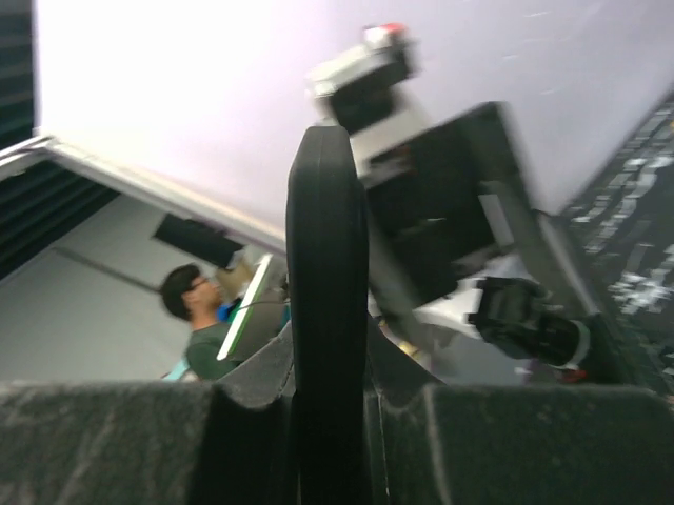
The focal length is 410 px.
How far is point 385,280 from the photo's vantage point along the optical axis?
0.714 ft

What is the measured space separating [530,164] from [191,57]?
0.603 metres

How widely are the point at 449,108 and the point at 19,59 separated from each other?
2687 mm

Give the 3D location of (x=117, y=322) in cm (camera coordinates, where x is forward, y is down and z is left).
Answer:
(292.5, 47.0, 157.1)

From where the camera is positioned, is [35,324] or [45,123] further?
[35,324]

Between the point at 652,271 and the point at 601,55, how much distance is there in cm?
33.8

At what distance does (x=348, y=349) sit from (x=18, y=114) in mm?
3126

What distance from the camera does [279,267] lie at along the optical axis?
1055 millimetres

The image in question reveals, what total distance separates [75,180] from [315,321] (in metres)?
3.802

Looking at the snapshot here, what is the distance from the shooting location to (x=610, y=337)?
48.2 centimetres

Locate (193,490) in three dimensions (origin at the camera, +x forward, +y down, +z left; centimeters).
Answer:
(3.7, 2.1, 1.3)

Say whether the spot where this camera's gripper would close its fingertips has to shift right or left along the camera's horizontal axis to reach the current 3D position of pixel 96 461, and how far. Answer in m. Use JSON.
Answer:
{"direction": "left", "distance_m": 0.016}

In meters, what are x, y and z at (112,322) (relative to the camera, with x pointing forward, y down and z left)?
(2.913, 0.468, 1.602)

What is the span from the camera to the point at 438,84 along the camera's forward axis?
2.145ft

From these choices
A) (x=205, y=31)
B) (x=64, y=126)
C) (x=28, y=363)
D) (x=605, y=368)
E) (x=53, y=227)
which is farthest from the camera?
(x=53, y=227)

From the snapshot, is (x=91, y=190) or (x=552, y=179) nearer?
(x=552, y=179)

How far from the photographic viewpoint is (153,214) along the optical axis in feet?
12.217

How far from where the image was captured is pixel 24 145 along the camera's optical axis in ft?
2.507

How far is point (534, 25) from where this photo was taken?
58.8 centimetres

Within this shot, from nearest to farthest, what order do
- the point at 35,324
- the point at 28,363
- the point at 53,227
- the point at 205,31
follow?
1. the point at 205,31
2. the point at 28,363
3. the point at 35,324
4. the point at 53,227

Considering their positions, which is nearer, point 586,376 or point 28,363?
point 586,376

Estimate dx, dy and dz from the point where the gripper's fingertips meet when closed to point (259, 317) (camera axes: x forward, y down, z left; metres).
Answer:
(0.899, 0.134, 0.196)

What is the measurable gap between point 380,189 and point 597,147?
58.4 cm

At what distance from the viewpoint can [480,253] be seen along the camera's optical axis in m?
0.252

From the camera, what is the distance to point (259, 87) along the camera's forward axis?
70.3cm

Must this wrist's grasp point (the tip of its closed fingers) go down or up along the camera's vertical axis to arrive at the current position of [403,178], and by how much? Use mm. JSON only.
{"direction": "up", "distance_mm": 64}

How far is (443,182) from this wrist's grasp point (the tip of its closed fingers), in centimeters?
12.6
